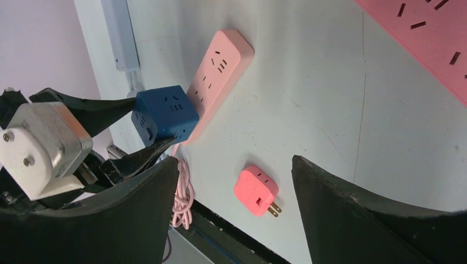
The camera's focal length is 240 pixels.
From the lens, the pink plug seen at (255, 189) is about 12.7 in away.
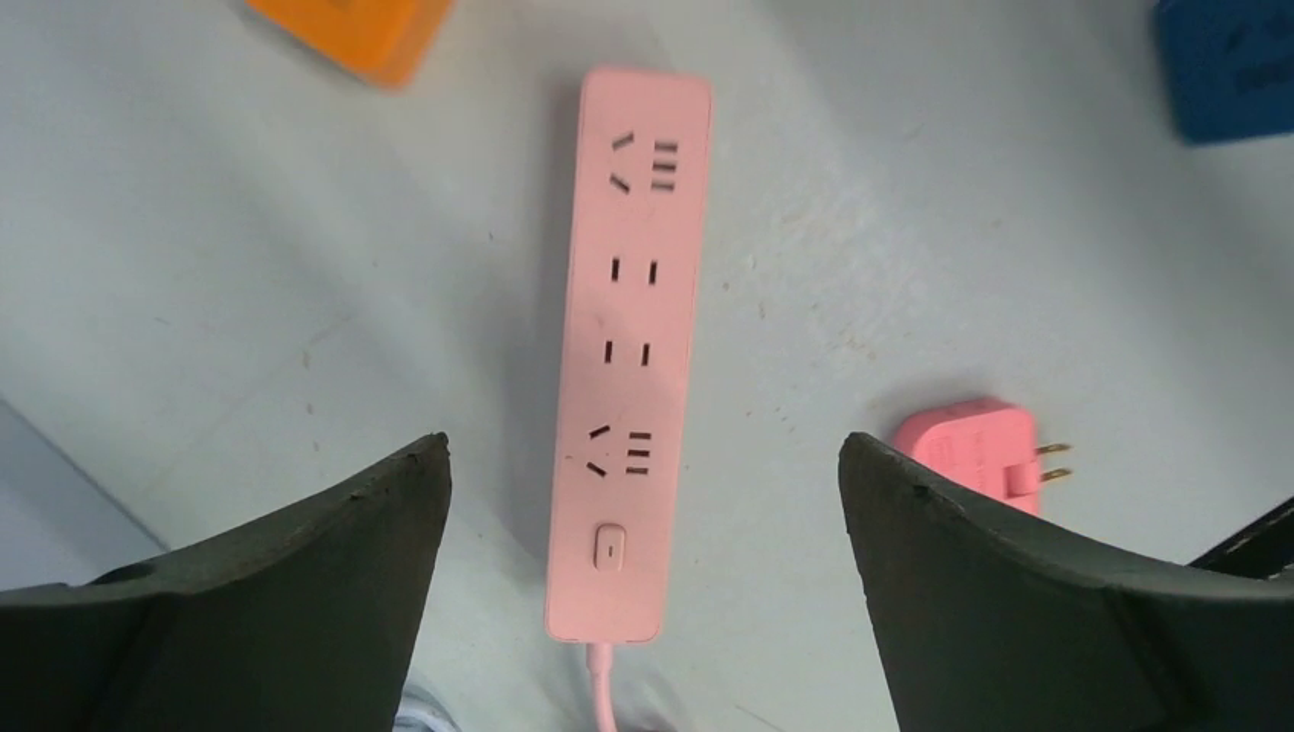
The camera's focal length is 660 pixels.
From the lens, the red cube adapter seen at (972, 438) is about 10.4 in away.
